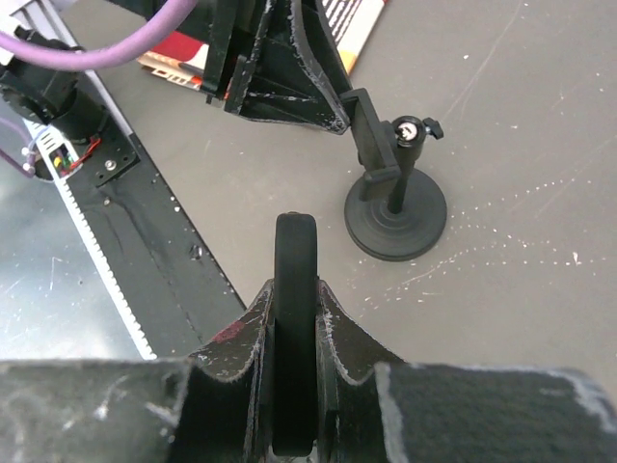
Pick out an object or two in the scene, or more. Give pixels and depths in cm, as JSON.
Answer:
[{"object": "phone", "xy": [296, 242], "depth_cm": 12.0}]

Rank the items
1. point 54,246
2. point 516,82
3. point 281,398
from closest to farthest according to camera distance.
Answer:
point 281,398 → point 516,82 → point 54,246

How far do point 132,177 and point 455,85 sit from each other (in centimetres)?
43.3

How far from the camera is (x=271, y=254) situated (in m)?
0.444

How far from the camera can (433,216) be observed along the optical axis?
0.411 meters

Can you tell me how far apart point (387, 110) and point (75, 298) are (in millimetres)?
453

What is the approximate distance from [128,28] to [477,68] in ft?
1.713

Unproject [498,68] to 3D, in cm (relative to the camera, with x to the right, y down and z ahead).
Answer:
(23.4, -20.4, 46.0)

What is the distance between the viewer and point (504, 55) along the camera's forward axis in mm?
464

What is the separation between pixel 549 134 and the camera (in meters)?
0.426

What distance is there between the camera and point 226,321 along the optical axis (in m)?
0.427

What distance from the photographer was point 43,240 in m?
0.499

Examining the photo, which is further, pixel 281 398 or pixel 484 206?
pixel 484 206

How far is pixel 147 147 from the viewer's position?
0.518 meters

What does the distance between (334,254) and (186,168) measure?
0.751ft

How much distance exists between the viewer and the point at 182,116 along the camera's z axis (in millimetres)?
522

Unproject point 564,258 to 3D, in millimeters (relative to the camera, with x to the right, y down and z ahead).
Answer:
(265, 24, 387)

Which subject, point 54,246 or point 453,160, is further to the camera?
point 54,246
